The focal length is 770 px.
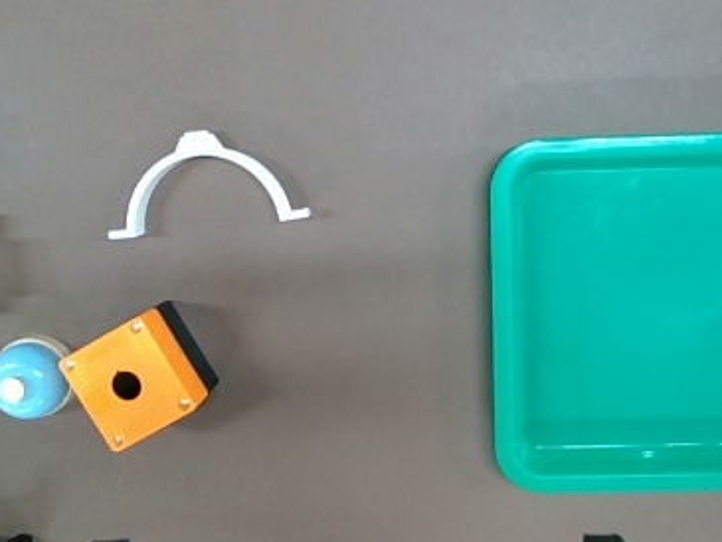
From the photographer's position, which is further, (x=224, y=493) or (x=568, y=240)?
(x=224, y=493)

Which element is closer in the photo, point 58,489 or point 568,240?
point 568,240

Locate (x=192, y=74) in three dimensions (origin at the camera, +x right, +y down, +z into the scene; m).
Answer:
(-0.124, -0.146, 0.576)

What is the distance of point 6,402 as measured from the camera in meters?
0.589

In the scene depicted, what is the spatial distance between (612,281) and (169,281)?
1.116ft

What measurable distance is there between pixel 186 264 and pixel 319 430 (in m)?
0.167

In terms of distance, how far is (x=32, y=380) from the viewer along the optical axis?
0.586m

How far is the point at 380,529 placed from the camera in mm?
621

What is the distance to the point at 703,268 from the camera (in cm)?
55.9

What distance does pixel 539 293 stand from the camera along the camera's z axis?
1.889 ft

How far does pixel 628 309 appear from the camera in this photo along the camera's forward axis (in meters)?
0.570

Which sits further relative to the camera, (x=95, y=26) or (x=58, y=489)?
(x=58, y=489)

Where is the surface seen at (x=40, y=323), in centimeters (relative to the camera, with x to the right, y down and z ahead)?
(-25.3, 4.2, 62.2)

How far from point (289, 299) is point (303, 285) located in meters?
0.016

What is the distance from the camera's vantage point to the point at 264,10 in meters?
0.563

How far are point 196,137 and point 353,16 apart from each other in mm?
144

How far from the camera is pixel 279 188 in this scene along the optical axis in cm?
56.5

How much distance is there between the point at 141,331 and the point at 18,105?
8.05 inches

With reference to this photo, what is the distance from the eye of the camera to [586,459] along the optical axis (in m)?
0.582

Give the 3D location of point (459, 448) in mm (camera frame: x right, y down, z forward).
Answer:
(79, 140, 602)

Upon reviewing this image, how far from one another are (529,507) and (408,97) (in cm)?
33.5
